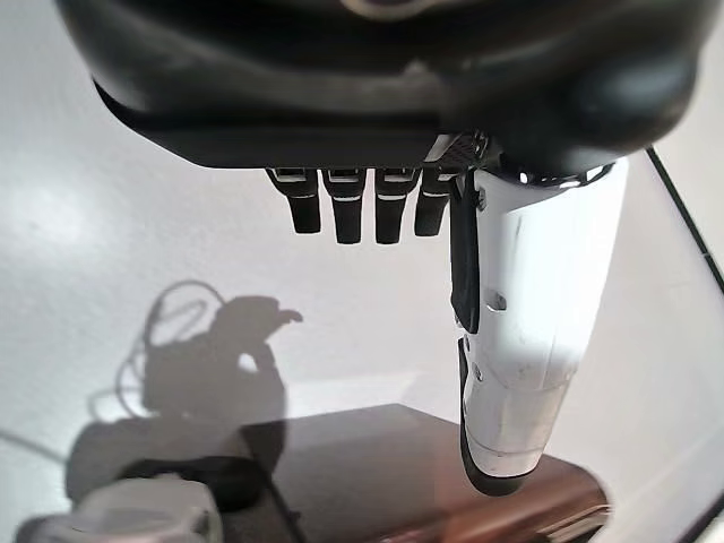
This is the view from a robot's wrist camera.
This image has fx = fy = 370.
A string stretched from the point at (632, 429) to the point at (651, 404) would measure 9.0cm.
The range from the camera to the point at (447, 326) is 66.6cm.
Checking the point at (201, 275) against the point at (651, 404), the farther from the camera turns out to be the point at (651, 404).
